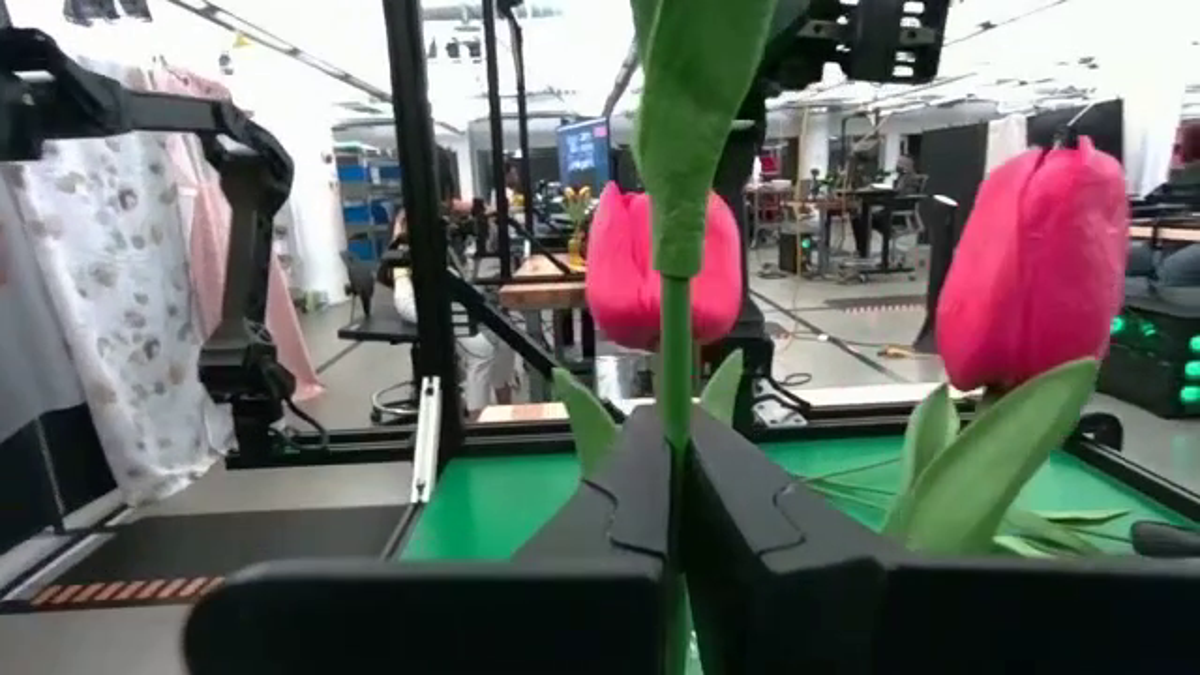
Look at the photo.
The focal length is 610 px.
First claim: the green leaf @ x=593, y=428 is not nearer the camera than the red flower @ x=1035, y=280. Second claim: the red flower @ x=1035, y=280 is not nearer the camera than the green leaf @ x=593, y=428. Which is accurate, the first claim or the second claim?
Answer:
The first claim
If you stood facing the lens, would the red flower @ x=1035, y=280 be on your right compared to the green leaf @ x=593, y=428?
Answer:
No
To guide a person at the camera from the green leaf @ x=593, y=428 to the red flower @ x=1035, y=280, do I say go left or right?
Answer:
Right
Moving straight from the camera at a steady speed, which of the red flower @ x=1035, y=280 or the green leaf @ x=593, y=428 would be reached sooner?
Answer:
The red flower
